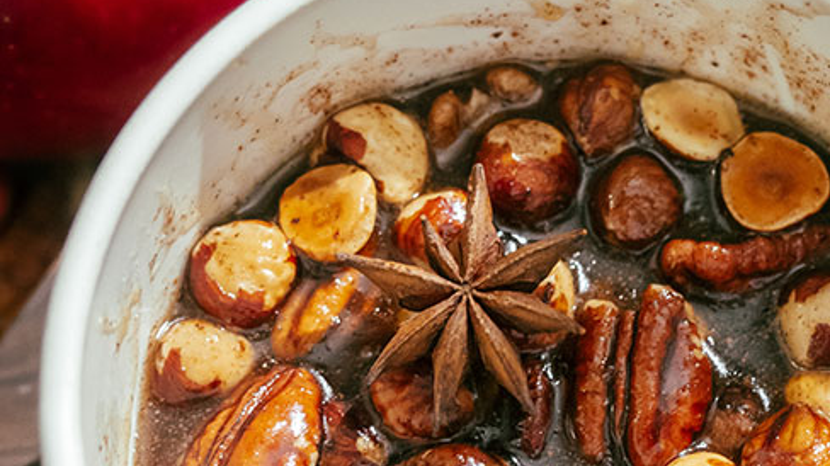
Prompt: How wide is the star anise at (470, 301), so I know how far to open the claw (millimetres)? Number only.
Response: 28

Prompt: Estimate the camera's range to the star anise at (470, 301). (in millimetres) Number only.
Response: 254

